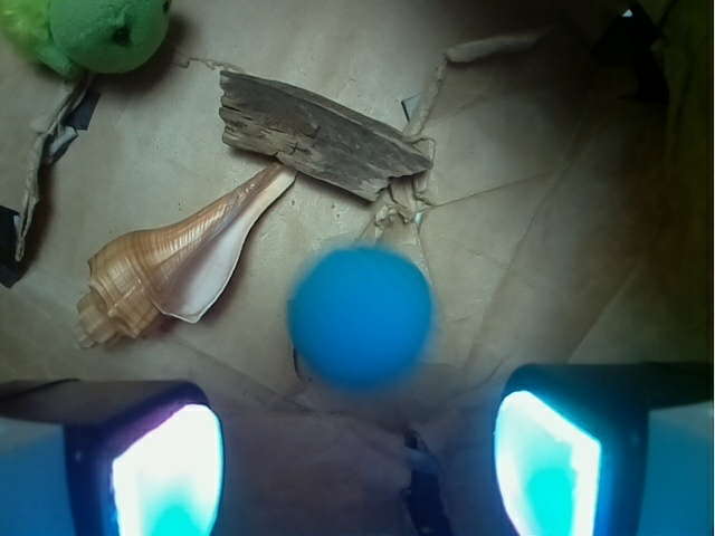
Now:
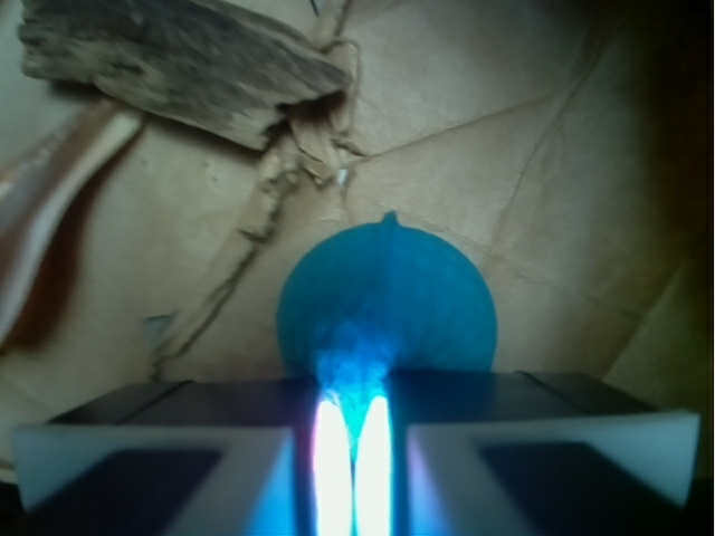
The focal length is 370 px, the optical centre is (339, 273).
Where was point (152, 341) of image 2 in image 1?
[291, 316]
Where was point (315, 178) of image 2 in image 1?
[404, 218]
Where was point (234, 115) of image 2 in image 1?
[362, 181]
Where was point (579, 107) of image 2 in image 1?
[569, 179]
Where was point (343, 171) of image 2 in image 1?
[419, 214]
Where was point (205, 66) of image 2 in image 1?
[349, 153]
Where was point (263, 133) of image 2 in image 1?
[377, 192]
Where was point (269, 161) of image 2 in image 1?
[380, 208]
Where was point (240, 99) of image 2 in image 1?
[368, 173]
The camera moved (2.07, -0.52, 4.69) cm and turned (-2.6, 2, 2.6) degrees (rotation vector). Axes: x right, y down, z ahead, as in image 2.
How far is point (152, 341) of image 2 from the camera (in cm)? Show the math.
Match in image 1: (291, 316)
Lens distortion: small
With the camera's turn undone = (291, 316) rotated by (2.6, -2, -2.6) degrees = (280, 302)
Parallax in x = 280 - 152 = 128 px
Pixels from centre = 280 - 339 = -59 px
Depth = (focal length * move right - pixels from centre * move ahead) / parallax = (370 * 2.07 - (-59) * 4.69) / 128 = (765.9 - (-276.71)) / 128 = 1042.61 / 128 = 8.1 cm
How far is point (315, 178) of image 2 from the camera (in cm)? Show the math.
Match in image 1: (404, 218)
Lens distortion: small
With the camera's turn undone = (404, 218) rotated by (2.6, -2, -2.6) degrees = (388, 198)
Parallax in x = 388 - 315 = 73 px
Pixels from centre = 388 - 339 = 49 px
Depth = (focal length * move right - pixels from centre * move ahead) / parallax = (370 * 2.07 - 49 * 4.69) / 73 = (765.9 - 229.81) / 73 = 536.09 / 73 = 7.3 cm
